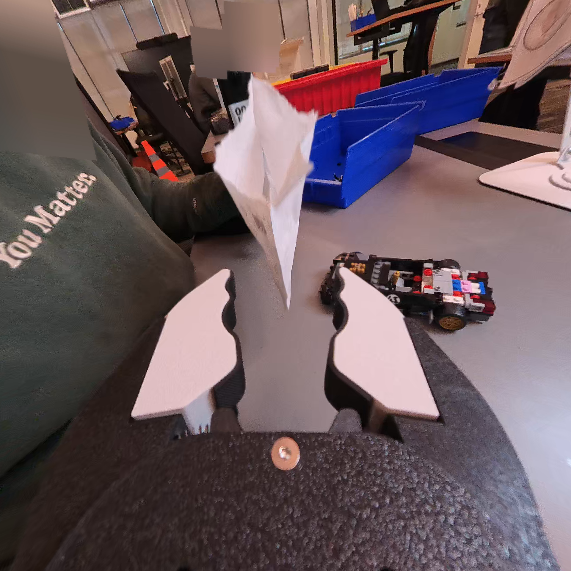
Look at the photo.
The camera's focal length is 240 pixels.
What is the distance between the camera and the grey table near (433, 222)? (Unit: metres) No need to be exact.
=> 0.35 metres
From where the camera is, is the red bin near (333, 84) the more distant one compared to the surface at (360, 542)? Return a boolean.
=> true
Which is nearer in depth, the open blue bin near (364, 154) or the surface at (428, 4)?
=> the open blue bin near (364, 154)
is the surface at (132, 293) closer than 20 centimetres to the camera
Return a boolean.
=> false
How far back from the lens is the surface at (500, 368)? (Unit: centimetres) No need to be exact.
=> 19 centimetres
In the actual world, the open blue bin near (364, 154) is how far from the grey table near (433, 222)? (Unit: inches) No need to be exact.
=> 6 inches
